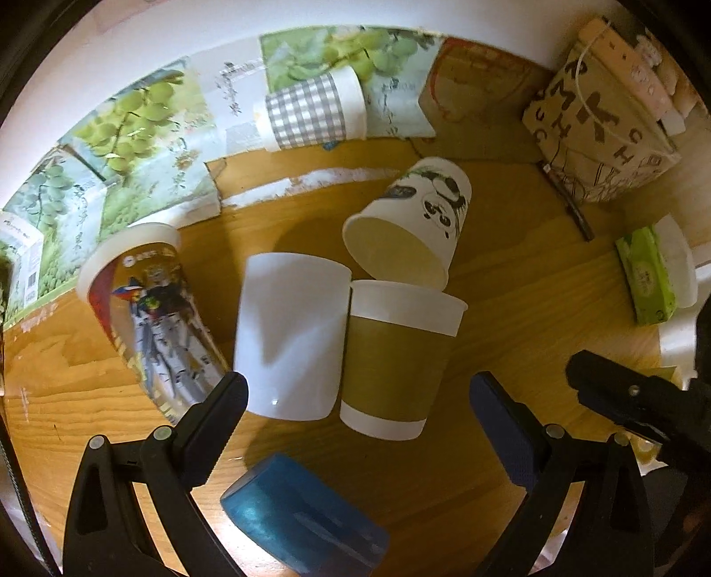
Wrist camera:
| distance camera to the point at <554, 342> | 0.205 m |
| depth of the point at <561, 435> | 0.059 m |
| the point at <240, 452> camera depth | 0.164 m |
| real distance the point at <554, 342> to the point at <240, 452> | 0.284 m |
| camera range to the point at <321, 227> | 0.204 m |
